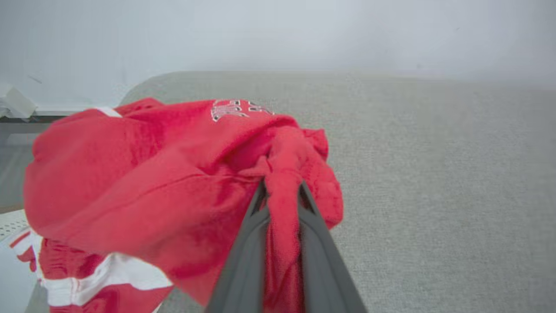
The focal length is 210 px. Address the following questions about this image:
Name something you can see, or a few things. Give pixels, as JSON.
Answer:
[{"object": "red garment", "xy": [130, 164]}]

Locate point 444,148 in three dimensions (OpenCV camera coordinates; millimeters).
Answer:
(197, -6, 246)

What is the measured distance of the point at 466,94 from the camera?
31.4 cm

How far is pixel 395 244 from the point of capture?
187 millimetres

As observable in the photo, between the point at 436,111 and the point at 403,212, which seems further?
the point at 436,111

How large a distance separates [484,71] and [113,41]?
897 mm

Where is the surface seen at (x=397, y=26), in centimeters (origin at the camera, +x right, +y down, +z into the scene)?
(24.8, -25.9, 42.8)

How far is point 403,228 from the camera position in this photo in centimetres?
19.4

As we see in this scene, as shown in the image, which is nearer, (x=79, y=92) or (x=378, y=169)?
(x=378, y=169)

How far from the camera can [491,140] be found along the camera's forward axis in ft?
0.851

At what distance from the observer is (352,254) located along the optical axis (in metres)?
0.182

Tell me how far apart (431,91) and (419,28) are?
0.703 feet

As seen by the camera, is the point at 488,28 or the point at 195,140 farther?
the point at 488,28

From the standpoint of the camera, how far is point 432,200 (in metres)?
0.209

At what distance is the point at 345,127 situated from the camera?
25.7 centimetres

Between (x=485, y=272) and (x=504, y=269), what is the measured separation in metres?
0.021

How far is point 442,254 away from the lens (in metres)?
0.184

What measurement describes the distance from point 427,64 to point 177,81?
55.6cm
